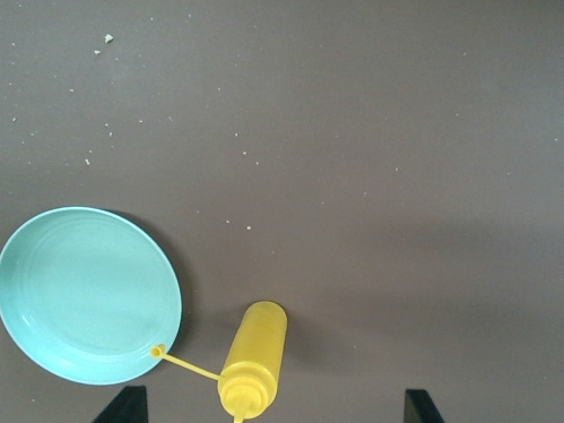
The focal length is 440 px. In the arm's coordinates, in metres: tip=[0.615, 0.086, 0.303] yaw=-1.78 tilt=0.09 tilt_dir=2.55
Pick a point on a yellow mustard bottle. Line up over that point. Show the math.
Yellow mustard bottle: at (250, 376)
Going straight down, the gripper lands at: (305, 239)
Offset right in the image ≈ -0.039 m
Offset up in the image ≈ -0.081 m
Image right, in the arm's axes = (cos(yaw), sin(yaw)) = (cos(-1.78), sin(-1.78)) = (-0.208, -0.978)
Image up, in the arm's axes = (-sin(yaw), cos(yaw)) = (0.978, -0.208)
Move = offset right × image right + offset up × image up = -0.039 × (-0.208, -0.978) + (-0.081) × (0.978, -0.208) = (-0.071, 0.055) m
Goal = tip + move = (0.615, 0.086) + (-0.071, 0.055) = (0.544, 0.141) m
Distance to move = √((-0.071)² + 0.055²) = 0.090 m
Lined up to begin with (within 0.02 m)? 0.090 ≥ 0.02, so no
